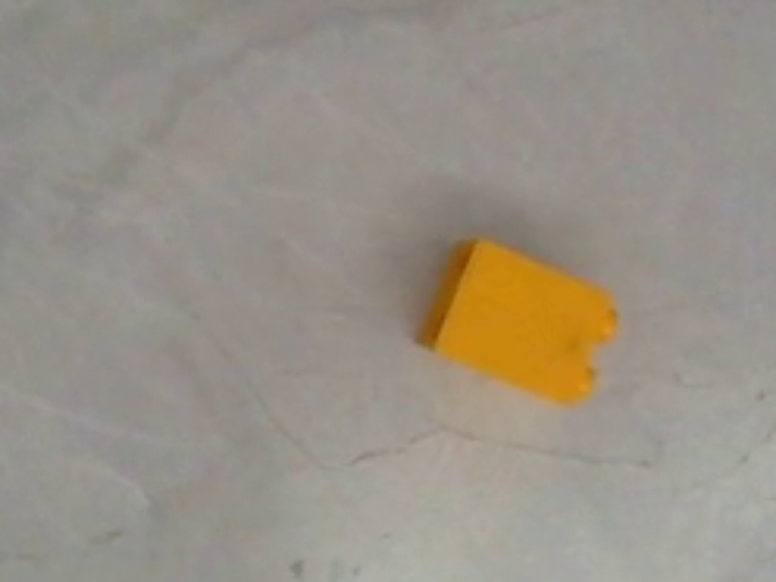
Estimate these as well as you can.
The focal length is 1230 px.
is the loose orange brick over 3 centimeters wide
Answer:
yep
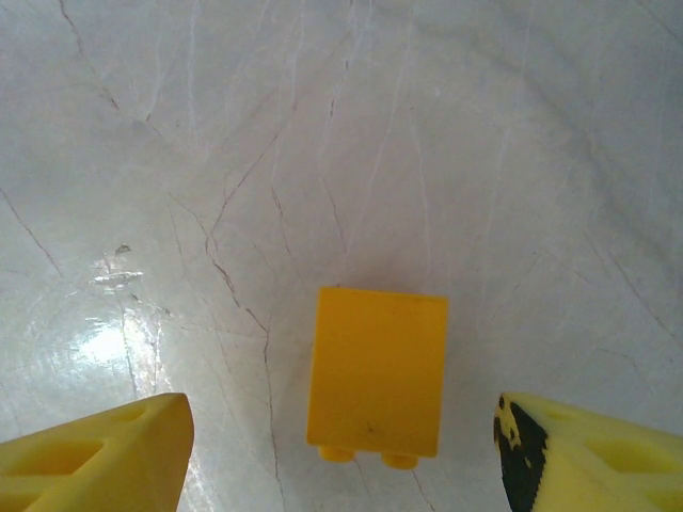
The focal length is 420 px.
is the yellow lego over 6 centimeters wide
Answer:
nope
